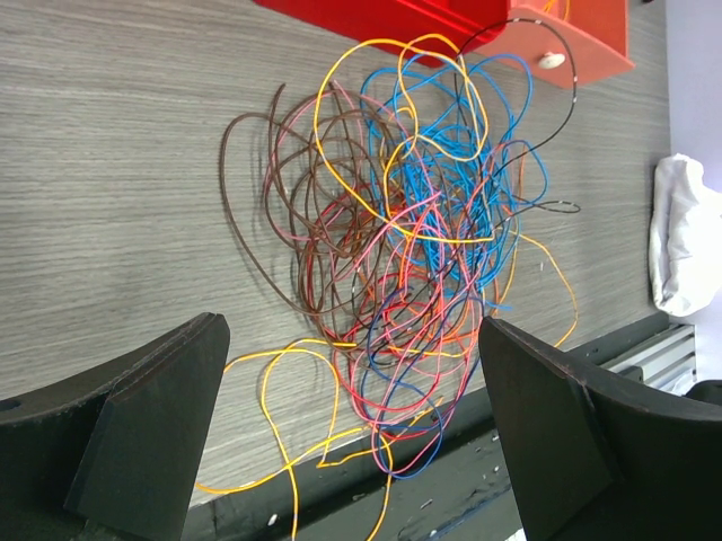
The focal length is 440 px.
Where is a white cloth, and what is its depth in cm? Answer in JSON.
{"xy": [685, 231], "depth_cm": 56.2}
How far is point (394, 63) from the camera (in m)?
0.33
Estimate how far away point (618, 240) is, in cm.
54.1
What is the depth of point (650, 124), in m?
0.60
